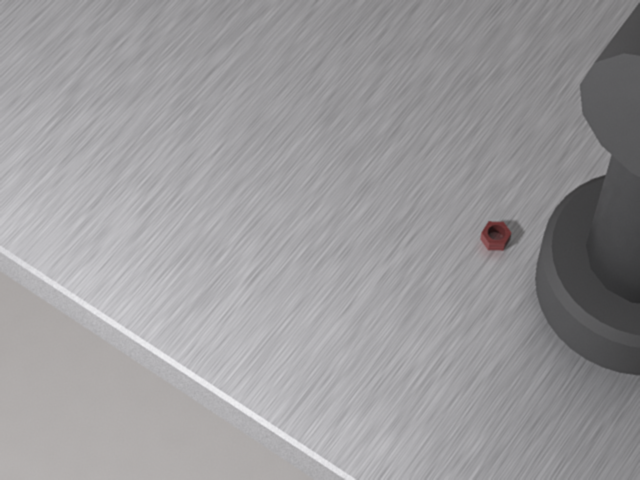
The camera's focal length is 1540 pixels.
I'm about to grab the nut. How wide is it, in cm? It's about 1.4 centimeters across.
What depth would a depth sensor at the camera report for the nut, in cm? The camera is 75.7 centimeters from the nut.
